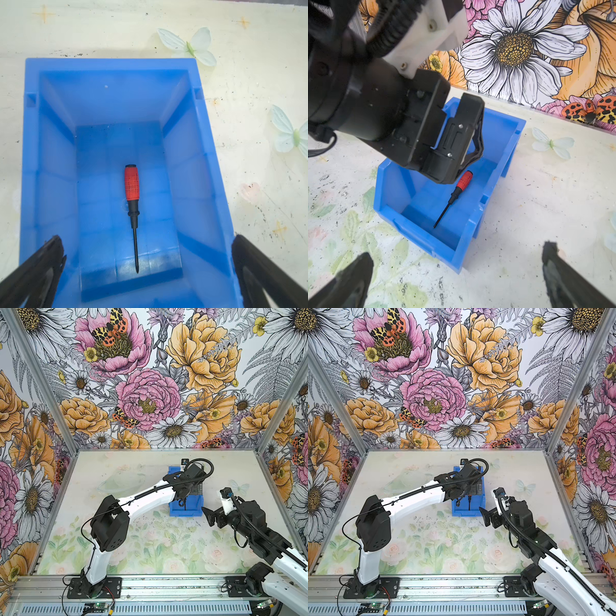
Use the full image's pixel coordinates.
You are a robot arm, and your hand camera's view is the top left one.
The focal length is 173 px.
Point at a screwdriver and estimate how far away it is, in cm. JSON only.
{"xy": [131, 186], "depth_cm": 22.1}
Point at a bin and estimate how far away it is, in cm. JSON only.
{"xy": [111, 64], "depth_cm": 15.3}
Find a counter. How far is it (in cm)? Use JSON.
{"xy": [255, 186], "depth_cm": 27.3}
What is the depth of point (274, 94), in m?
0.326
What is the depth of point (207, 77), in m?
0.310
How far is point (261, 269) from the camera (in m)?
0.074
